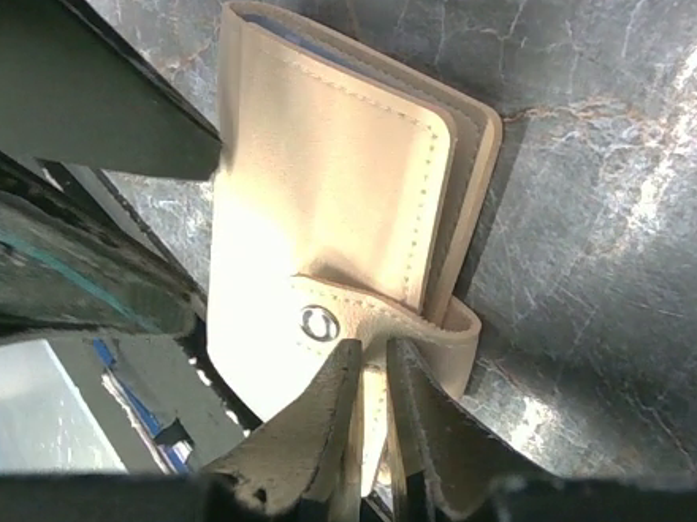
<question>What's nearer the camera in this picture, the spot at pixel 281,260 or the spot at pixel 323,59?</question>
<answer>The spot at pixel 323,59.</answer>
<question>What's nearer the camera in this picture, the spot at pixel 312,328 or the spot at pixel 575,87?</question>
<answer>The spot at pixel 575,87.</answer>
<question>Compute the depth of the spot at pixel 113,157 in camera coordinates.</question>
<answer>Approx. 16.3 centimetres.</answer>
<question>What is the Euclidean distance between the spot at pixel 312,328 and the spot at pixel 575,87?</question>
<answer>Approx. 7.9 centimetres.</answer>
<question>Estimate the distance from the camera to the spot at pixel 284,226.</question>
<answer>Approx. 16.2 centimetres.</answer>
<question>Estimate how far from the lens the spot at pixel 328,236 is.</question>
<answer>Approx. 15.1 centimetres.</answer>
